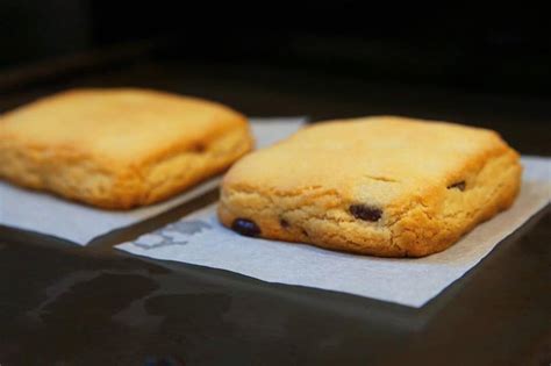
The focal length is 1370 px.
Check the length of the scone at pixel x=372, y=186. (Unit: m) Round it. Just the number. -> 0.09
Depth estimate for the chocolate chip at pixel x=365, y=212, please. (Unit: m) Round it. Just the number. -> 0.39
